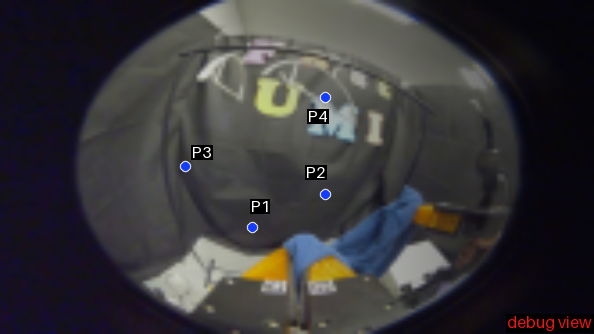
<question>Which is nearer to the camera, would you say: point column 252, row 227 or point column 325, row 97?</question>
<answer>Point column 325, row 97.</answer>
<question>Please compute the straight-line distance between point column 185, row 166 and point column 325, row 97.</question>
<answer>About 1.33 m.</answer>
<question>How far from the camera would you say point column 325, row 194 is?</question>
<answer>About 1.34 m.</answer>
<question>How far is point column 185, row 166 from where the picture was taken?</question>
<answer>About 0.97 m.</answer>
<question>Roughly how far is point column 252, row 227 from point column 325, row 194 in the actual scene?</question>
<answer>About 0.79 m.</answer>
